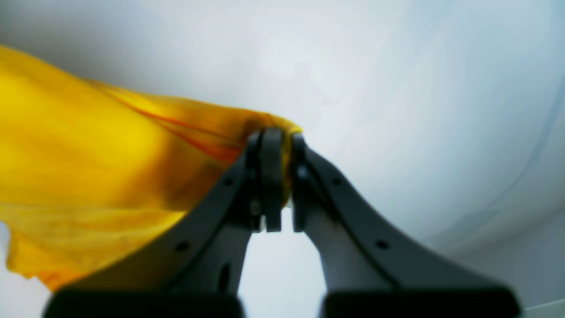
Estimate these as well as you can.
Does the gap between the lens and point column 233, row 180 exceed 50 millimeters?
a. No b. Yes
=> b
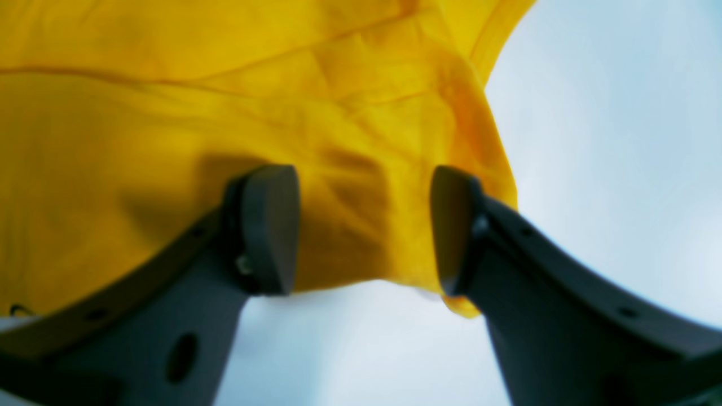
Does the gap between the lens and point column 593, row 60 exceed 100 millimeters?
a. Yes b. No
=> a
